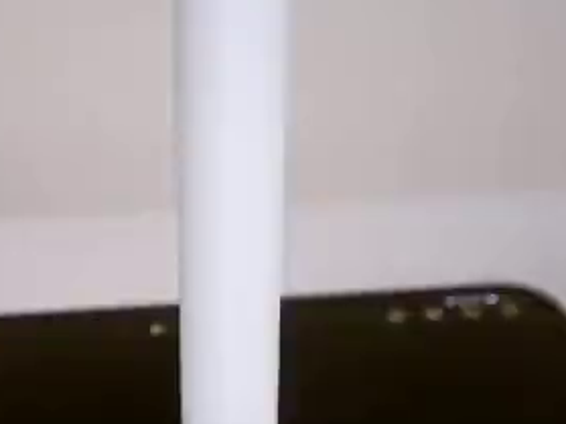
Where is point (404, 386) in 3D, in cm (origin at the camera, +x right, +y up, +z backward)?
(3.2, -4.6, -19.4)

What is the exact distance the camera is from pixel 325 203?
1.170ft

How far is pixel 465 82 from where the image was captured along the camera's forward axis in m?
0.360

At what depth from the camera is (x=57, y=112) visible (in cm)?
33.7

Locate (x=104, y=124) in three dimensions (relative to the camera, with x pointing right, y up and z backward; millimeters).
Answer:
(-84, 43, -340)

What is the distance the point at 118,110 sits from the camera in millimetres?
341

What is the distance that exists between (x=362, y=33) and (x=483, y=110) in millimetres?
65

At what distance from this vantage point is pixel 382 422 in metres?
0.178

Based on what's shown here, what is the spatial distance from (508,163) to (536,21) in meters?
0.058

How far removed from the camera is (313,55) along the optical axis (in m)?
0.350

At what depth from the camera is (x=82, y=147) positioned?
1.117ft

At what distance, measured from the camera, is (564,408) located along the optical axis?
0.601ft

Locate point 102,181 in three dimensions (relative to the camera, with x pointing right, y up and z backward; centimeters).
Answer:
(-8.6, 1.7, -34.3)

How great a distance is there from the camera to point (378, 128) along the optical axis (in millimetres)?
358
